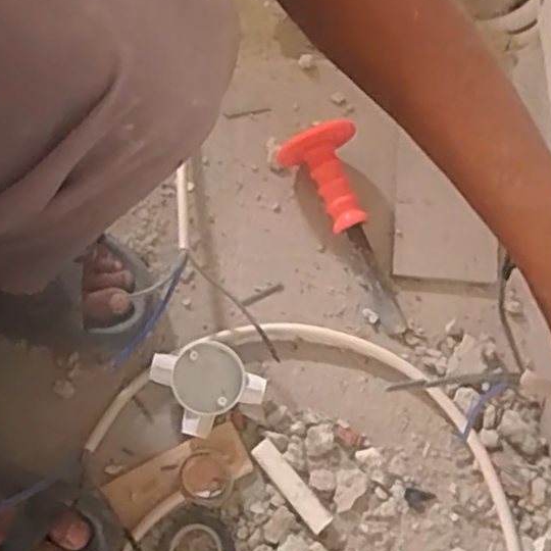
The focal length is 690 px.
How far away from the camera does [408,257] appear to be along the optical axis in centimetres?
65.9

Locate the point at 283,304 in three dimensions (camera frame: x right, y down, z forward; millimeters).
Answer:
(7, 28, 651)

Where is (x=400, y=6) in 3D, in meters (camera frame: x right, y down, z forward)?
(0.059, -0.127, 0.334)

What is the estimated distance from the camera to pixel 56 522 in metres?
0.541

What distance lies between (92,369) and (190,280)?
12.4 centimetres

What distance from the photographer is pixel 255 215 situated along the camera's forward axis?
26.83 inches

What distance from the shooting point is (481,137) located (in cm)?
34.3

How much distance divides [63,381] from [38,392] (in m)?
0.026

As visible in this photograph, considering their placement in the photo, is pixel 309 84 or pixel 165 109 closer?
pixel 165 109

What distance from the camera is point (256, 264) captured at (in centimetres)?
66.5

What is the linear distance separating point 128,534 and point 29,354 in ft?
0.630

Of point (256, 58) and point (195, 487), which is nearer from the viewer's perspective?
point (195, 487)

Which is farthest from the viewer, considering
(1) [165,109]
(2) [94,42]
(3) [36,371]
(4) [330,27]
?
(3) [36,371]

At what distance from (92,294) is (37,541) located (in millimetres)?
210

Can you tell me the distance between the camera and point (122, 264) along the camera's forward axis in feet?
2.075

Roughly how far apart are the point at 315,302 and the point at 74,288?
220mm

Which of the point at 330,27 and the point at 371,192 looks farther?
the point at 371,192

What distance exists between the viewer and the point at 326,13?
0.357 metres

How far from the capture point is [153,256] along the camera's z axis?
665 millimetres

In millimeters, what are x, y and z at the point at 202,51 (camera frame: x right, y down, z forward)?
(-28, -84, 264)

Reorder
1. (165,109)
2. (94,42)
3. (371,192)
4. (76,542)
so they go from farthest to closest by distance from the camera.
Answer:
(371,192), (76,542), (165,109), (94,42)

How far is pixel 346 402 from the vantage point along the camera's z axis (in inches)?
24.39

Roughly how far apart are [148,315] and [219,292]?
0.254 ft
